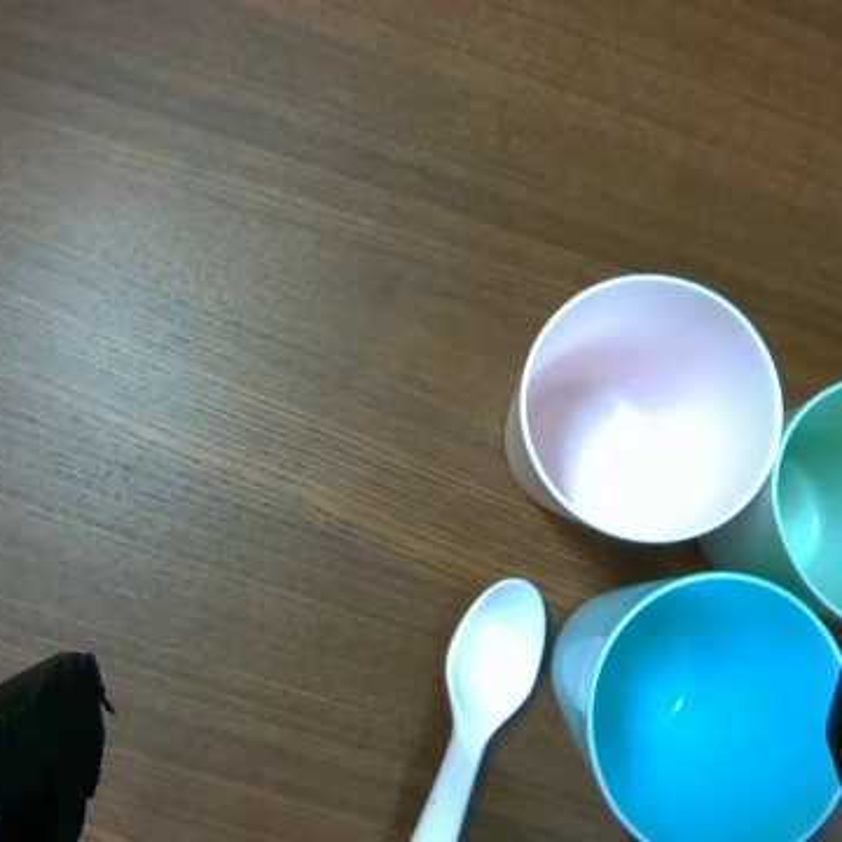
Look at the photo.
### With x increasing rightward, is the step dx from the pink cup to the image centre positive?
no

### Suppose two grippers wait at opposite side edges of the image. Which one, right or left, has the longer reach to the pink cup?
left

